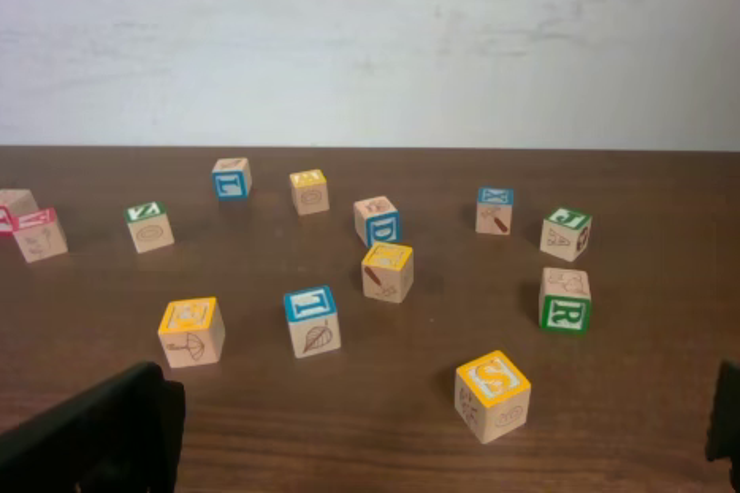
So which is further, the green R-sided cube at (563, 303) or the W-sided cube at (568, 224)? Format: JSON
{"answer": "W-sided cube"}
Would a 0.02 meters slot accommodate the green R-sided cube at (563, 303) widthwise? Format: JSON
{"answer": false}
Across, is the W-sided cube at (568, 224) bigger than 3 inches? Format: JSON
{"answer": false}
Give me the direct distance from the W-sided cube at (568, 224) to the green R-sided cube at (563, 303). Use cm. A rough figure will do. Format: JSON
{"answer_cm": 9}
